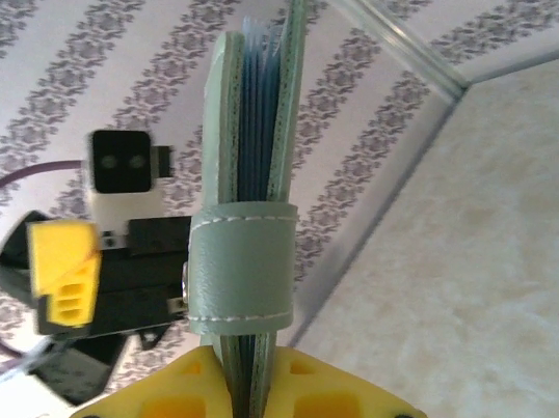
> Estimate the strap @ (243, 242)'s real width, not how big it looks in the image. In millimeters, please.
20 mm.
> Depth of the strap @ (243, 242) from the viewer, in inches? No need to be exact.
3 in.
